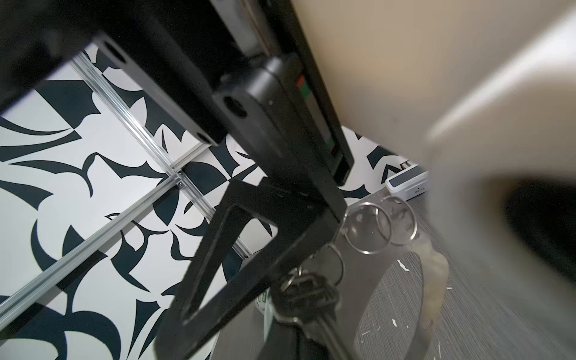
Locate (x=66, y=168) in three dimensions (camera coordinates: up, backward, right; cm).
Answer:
(0.7, -49.6, -56.5)

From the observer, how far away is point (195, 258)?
96 mm

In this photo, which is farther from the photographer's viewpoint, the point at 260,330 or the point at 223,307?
the point at 260,330

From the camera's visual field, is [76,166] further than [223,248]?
Yes

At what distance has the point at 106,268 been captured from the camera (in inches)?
18.90

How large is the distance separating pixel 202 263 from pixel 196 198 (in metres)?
0.783

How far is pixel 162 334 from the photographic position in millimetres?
80

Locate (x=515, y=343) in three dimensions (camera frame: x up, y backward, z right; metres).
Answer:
(-0.219, -0.273, 0.298)

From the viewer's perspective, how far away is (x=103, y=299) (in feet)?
1.480

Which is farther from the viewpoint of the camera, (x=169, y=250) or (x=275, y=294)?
(x=169, y=250)

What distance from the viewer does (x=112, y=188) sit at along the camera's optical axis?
0.563 metres

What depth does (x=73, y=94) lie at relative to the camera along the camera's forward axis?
58.5 cm

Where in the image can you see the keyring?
[370,253]

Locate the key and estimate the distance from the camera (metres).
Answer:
(308,299), 0.076 metres

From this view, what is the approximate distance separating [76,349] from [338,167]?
62.0 centimetres

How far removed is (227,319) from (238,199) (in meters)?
0.051

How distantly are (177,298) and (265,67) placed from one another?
0.094 metres

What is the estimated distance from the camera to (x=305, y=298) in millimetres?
76

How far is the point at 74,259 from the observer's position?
416 mm
